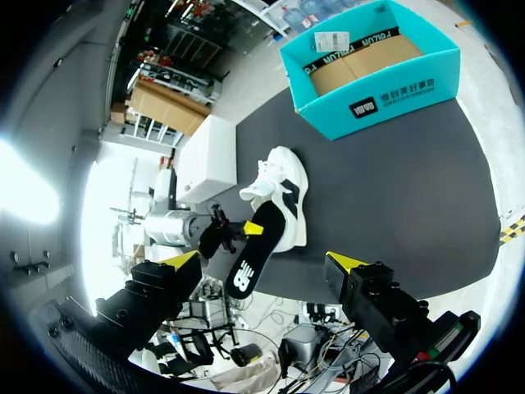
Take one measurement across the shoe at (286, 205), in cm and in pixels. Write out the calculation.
Actual size ≈ 24.4 cm
Edge pixels: (259, 161), (306, 238)
Size in pixels = √((306 − 259)² + (238 − 161)²) = 90 px
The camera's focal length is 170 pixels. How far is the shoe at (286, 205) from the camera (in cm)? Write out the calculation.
Depth = focal length × actual size ÷ size in pixels = 170 × 24.4 ÷ 90 = 46.1 cm
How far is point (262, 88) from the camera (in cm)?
207.7
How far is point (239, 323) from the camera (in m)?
1.629
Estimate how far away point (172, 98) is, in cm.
277.4
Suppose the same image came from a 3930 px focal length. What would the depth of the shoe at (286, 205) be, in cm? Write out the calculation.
Depth = focal length × actual size ÷ size in pixels = 3930 × 24.4 ÷ 90 = 1065.5 cm
